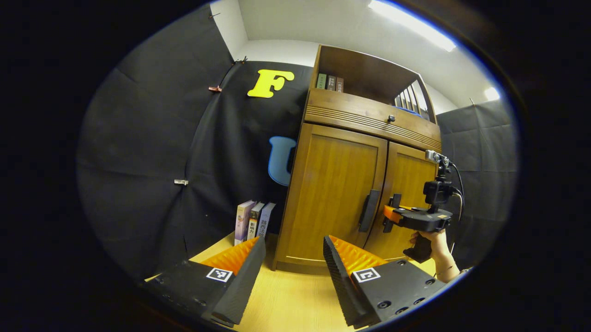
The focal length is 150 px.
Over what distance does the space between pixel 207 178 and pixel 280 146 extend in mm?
507

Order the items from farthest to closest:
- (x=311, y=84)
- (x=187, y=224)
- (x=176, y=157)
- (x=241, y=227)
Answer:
1. (x=187, y=224)
2. (x=176, y=157)
3. (x=241, y=227)
4. (x=311, y=84)

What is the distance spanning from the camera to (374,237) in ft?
1.308

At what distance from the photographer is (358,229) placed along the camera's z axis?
0.408 meters

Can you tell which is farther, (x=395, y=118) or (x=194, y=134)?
(x=194, y=134)

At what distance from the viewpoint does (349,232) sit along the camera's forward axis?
411 millimetres

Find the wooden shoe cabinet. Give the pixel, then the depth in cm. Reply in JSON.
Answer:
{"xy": [336, 184], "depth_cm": 41.8}

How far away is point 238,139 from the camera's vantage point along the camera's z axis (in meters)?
0.841

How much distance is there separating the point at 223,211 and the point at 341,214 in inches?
28.86

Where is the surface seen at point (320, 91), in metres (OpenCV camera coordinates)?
(0.093, -0.300, 0.438)

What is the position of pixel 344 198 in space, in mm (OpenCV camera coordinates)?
(155, 104, 416)

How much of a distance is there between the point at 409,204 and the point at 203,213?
1.085 metres

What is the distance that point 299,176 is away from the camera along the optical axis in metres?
0.421

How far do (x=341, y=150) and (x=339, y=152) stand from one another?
0.011 metres

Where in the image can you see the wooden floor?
(291,299)

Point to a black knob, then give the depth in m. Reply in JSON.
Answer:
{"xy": [391, 118], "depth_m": 0.386}

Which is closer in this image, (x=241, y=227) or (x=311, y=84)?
(x=311, y=84)

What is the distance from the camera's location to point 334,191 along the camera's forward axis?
16.49 inches

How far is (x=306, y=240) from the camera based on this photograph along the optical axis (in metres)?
0.422

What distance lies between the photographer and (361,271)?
66 mm
